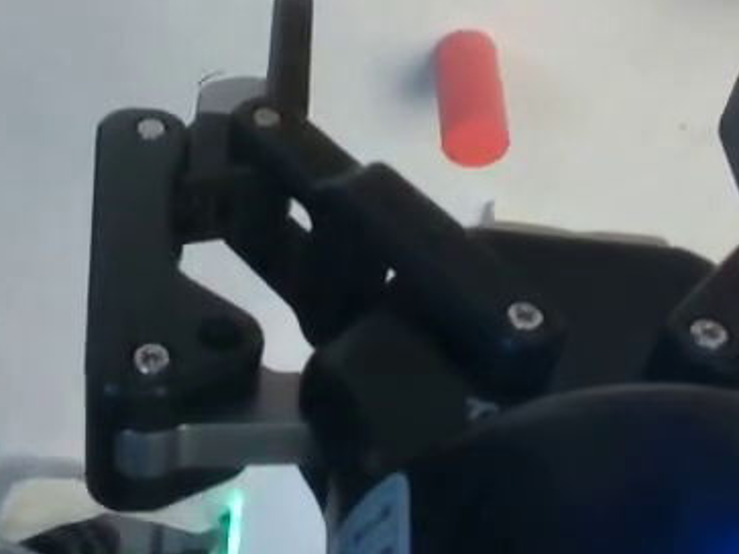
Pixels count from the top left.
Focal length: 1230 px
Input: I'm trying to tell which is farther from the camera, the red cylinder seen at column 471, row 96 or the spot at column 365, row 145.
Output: spot at column 365, row 145
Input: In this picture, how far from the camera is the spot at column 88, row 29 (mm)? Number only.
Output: 549
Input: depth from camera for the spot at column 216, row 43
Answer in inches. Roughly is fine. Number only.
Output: 22
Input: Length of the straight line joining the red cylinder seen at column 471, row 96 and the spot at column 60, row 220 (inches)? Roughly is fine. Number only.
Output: 9
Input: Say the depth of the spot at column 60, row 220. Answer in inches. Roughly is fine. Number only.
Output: 25
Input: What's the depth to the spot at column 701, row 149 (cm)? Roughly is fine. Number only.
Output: 60
